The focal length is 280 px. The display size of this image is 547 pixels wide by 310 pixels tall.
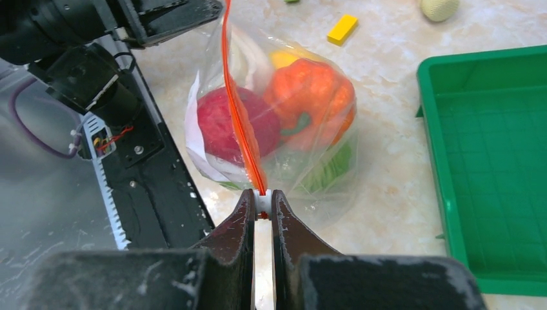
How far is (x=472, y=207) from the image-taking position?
304 millimetres

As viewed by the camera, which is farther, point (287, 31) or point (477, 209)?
point (287, 31)

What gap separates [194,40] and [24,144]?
1.191ft

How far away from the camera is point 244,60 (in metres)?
0.205

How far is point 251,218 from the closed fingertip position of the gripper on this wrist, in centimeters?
4.5

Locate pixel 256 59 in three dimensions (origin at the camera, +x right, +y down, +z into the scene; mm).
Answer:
(-13, -73, 208)

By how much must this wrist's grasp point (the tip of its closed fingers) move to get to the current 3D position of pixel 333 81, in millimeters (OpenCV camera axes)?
(49, -78, 64)

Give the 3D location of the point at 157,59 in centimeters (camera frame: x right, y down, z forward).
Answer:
(-21.6, -18.2, 51.5)

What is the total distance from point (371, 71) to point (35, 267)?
1.833 feet

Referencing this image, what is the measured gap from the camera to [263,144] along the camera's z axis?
0.586ft

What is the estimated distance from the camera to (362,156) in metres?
0.356

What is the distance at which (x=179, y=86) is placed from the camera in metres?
0.476

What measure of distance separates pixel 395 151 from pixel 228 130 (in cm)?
25.0

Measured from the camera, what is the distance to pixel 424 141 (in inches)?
13.65

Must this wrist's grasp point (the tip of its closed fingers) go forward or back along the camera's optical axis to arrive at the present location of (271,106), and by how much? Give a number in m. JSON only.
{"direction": "forward", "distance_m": 0.044}

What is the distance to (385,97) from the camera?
15.01 inches

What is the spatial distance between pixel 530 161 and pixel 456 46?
7.11 inches

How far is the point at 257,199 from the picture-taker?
12.8 cm

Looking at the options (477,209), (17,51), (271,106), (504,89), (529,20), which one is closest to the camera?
(271,106)

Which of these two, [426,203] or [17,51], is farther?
[426,203]

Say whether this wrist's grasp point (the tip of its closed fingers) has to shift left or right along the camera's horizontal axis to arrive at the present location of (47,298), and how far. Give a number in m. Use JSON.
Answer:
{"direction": "left", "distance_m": 0.021}

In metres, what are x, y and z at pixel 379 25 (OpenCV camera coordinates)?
(0.164, -0.204, 0.430)

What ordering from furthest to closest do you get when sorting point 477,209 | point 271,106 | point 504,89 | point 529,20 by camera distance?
point 529,20, point 504,89, point 477,209, point 271,106

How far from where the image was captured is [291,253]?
0.070 metres

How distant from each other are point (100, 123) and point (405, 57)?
0.503 meters

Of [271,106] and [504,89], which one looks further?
[504,89]

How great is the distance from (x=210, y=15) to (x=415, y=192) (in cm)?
29.4
